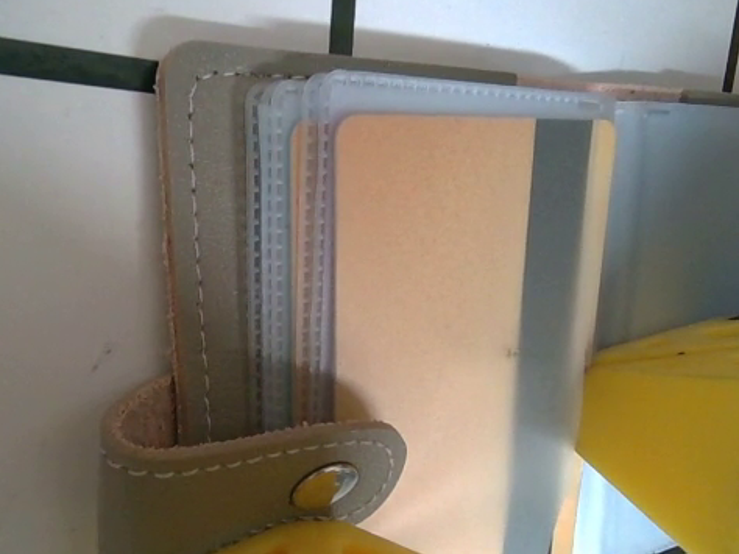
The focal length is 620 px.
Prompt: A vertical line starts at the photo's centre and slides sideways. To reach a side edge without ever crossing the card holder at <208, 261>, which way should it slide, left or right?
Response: right

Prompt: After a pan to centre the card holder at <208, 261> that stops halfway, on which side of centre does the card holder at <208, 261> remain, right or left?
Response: left

